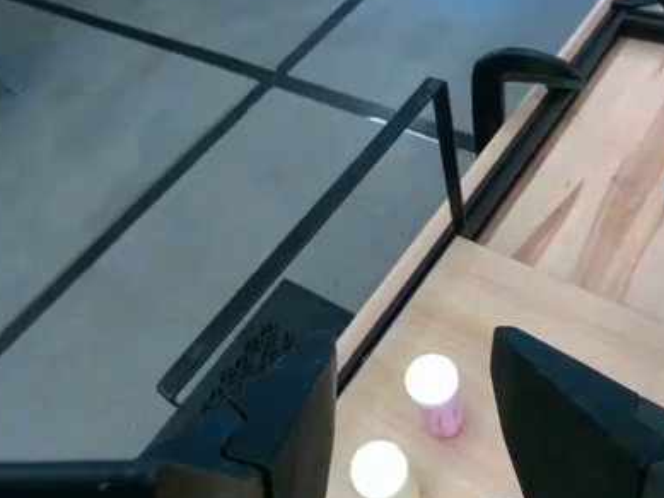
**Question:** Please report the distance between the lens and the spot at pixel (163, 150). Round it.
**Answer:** Roughly 205 cm

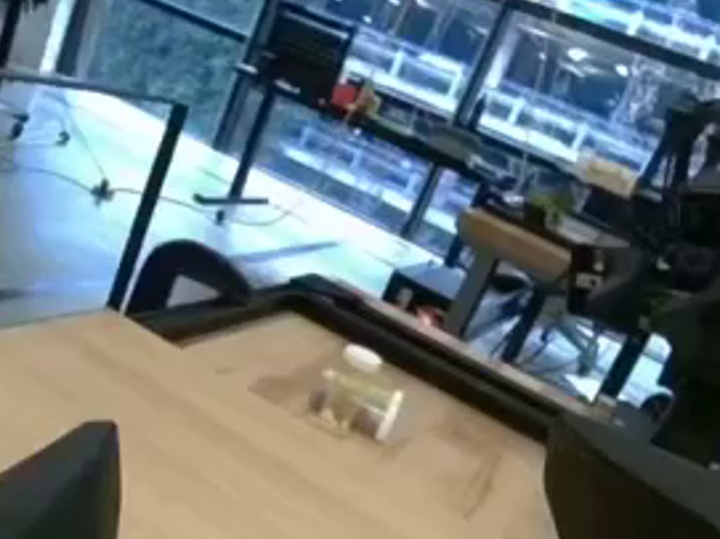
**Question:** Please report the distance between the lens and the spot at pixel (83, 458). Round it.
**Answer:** Roughly 9 cm

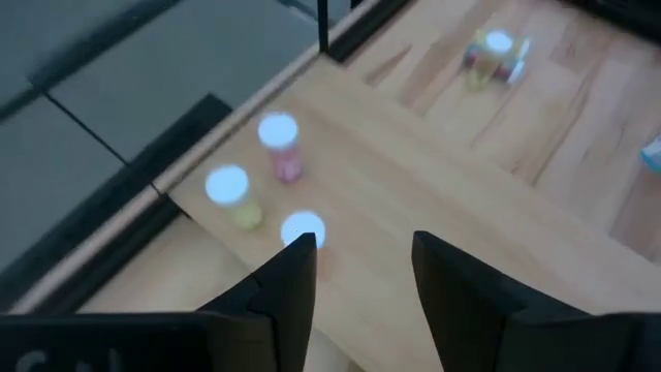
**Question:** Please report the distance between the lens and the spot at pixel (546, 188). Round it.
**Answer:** Roughly 33 cm

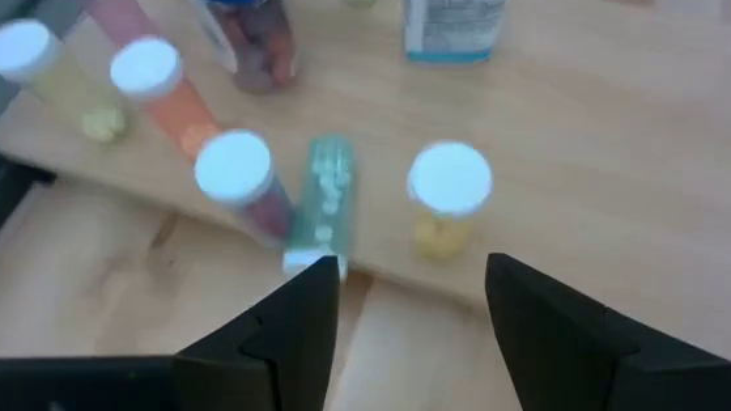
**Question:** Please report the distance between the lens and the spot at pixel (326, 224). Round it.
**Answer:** Roughly 19 cm

